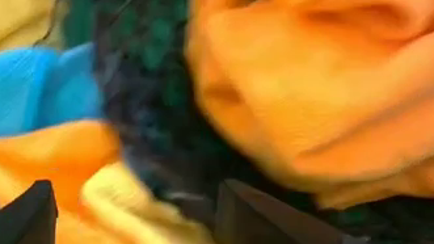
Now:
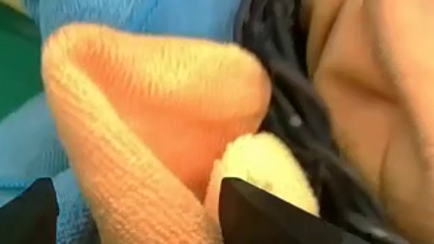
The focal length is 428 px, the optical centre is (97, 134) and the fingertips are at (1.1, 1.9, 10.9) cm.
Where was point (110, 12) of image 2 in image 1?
[11, 128]
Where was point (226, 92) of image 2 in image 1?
[79, 150]
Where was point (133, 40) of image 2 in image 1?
[19, 138]
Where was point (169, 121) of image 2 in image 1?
[51, 170]
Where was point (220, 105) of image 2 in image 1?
[79, 158]
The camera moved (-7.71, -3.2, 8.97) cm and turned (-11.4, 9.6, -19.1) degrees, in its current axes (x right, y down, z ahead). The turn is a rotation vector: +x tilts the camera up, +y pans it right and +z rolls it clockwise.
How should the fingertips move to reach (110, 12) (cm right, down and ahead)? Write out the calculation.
Same point in image 1: (11, 128)
Lens distortion: small
Corrected for the turn = (11, 128) rotated by (11.4, -9.6, 19.1) degrees = (-47, -3)
Disparity in x = -47 - 110 = -157 px
Pixels from centre = -47 - 97 = -144 px
Depth = (focal length * move right - pixels from centre * move ahead) / disparity = (428 * (-7.71) - (-144) * 8.97) / (-157) = (-3299.88 - (-1291.68)) / (-157) = -2008.2 / (-157) = 12.8 cm
Right of the camera = (x - centre x) * depth / focal length = (110 - 97) * 12.8 / 428 = 0.4 cm
Down from the camera = (y - centre y) * depth / focal length = (12 - 134) * 12.8 / 428 = -3.6 cm
From the fingertips = (right, down, depth) - fingertips = (0.4, -3.6, 12.8) - (1.1, 1.9, 10.9) = (-0.7, -5.5, 1.9) cm
Would closing now pinch that exact spot? no
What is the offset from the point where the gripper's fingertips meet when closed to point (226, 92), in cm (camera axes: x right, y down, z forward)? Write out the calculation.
Same point in image 1: (79, 150)
Lens distortion: small
Corrected for the turn = (79, 150) rotated by (11.4, -9.6, 19.1) degrees = (16, 46)
Disparity in x = 16 - 226 = -210 px
Pixels from centre = 16 - 97 = -81 px
Depth = (focal length * move right - pixels from centre * move ahead) / disparity = (428 * (-7.71) - (-81) * 8.97) / (-210) = (-3299.88 - (-726.57)) / (-210) = -2573.31 / (-210) = 12.3 cm
Right of the camera = (x - centre x) * depth / focal length = (226 - 97) * 12.3 / 428 = 3.7 cm
Down from the camera = (y - centre y) * depth / focal length = (92 - 134) * 12.3 / 428 = -1.2 cm
From the fingertips = (right, down, depth) - fingertips = (3.7, -1.2, 12.3) - (1.1, 1.9, 10.9) = (2.6, -3.1, 1.4) cm
Would closing now pinch that exact spot? no
